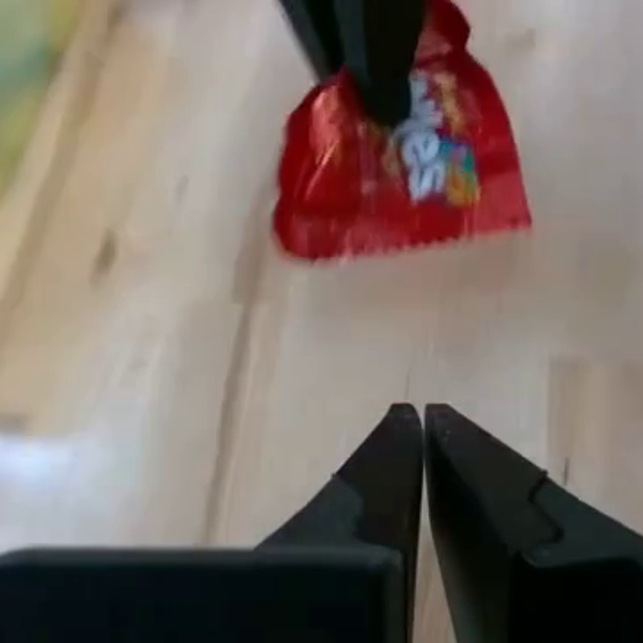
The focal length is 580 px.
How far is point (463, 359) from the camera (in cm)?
17.5
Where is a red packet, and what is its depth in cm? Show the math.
Position in the image: (409, 186)
Endpoints: (284, 149), (504, 109)
Apparent size = √((504 − 284)² + (149 − 109)²) = 224 px
Physical size ≈ 5.9 cm
Distance from the camera = focal length × physical size / apparent size = 580 × 5.9 / 224 = 15.3 cm
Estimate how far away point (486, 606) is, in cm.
6.8
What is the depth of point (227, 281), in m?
0.209
